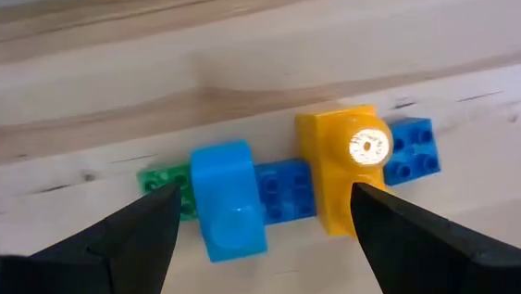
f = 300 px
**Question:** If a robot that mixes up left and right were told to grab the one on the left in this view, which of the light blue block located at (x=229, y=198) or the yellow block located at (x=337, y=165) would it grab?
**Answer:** The yellow block

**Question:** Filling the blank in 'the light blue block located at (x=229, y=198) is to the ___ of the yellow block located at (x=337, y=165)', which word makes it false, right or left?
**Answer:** Right

